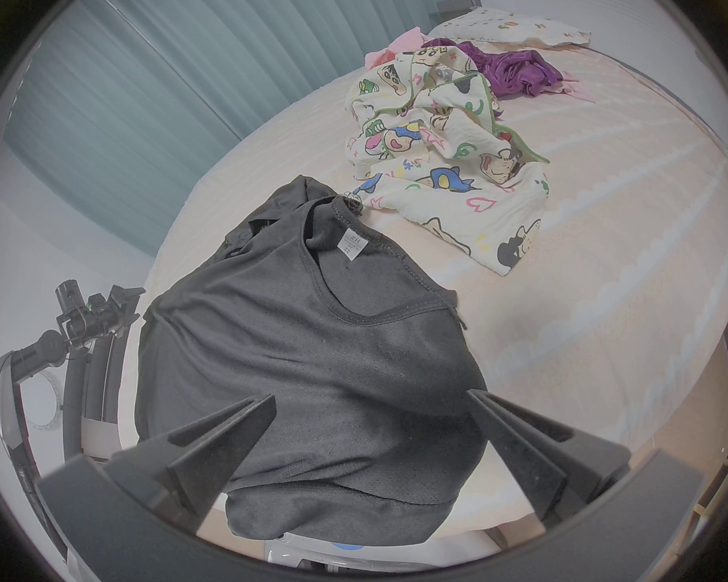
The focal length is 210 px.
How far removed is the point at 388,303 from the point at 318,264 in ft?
0.27

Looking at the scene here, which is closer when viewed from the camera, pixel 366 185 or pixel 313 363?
pixel 313 363

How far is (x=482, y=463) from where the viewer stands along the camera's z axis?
8.8 cm

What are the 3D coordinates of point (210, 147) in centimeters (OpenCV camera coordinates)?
(-110.1, -103.0, 108.9)

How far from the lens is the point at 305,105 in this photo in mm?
642

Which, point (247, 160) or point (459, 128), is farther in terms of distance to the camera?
point (247, 160)

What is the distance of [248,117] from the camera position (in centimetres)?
101.8

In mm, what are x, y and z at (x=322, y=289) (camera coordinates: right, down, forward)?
(-37, -1, 182)

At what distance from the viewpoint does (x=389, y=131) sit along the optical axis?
0.17m

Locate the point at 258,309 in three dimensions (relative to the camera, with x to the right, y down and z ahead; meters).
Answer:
(-0.113, 0.020, 0.208)

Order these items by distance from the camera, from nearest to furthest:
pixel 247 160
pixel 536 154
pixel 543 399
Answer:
pixel 543 399
pixel 536 154
pixel 247 160

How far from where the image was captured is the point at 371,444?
0.362ft

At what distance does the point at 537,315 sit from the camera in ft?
0.35

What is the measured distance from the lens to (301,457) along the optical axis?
119mm

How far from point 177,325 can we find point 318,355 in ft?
1.04

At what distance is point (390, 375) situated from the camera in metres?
0.12

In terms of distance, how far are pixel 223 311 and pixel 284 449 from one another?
7.32 inches

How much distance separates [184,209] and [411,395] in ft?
4.10

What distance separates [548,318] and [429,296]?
0.08 m

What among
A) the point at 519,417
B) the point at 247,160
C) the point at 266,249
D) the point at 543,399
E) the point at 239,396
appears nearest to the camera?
the point at 519,417

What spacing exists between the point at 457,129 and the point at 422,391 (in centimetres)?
18.9

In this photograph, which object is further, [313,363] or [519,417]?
[313,363]

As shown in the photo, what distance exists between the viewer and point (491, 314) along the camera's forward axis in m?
0.12
